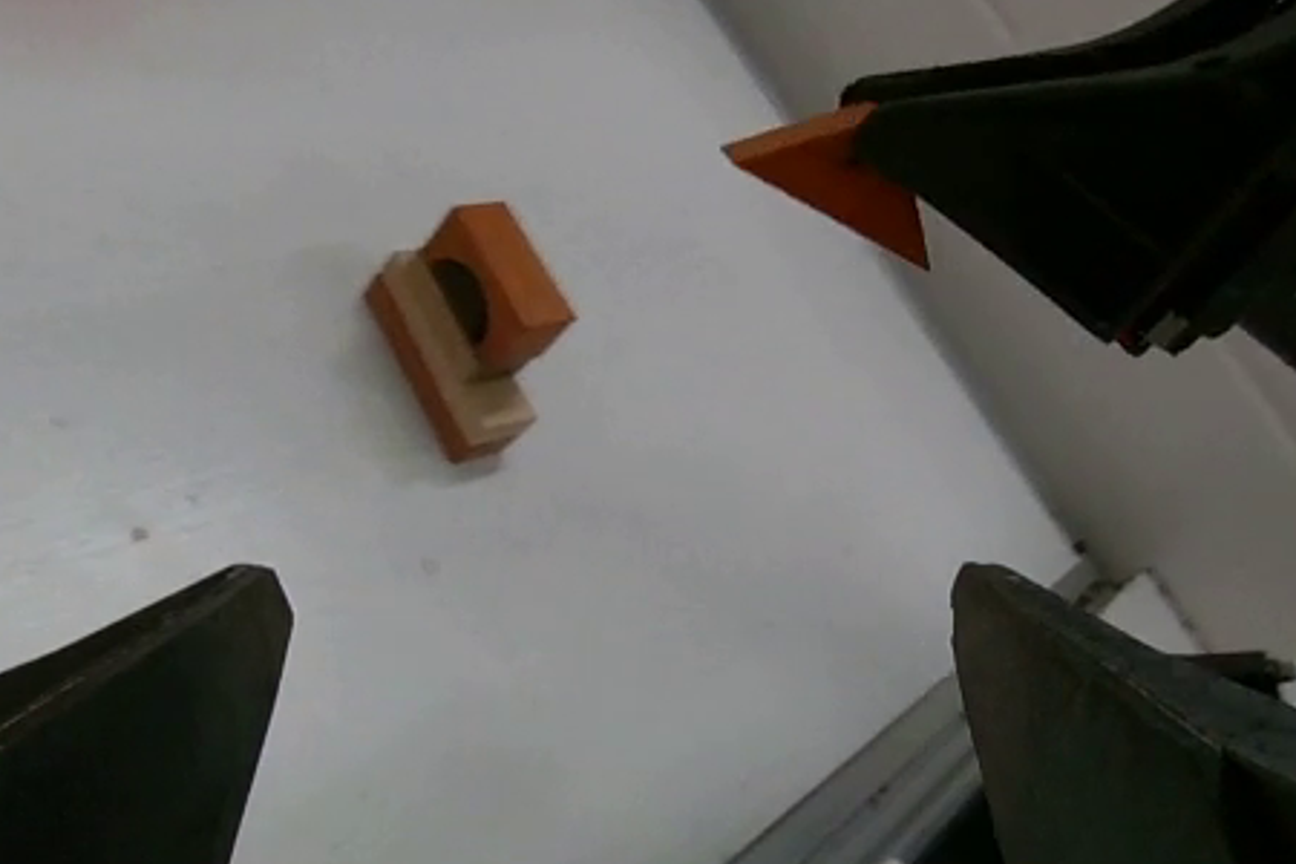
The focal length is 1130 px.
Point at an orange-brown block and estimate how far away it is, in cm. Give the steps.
Pixel: (528, 315)
Endpoints: (461, 209), (536, 355)
Size in pixels = √((536 - 461)² + (355 - 209)²) = 164 px
Physical size ≈ 6.4 cm
Distance = focal length · physical size / size in pixels = 1130 · 6.4 / 164 = 44.1 cm
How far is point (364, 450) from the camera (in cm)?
44.7
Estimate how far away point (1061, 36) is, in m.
0.753
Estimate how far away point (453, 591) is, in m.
0.440
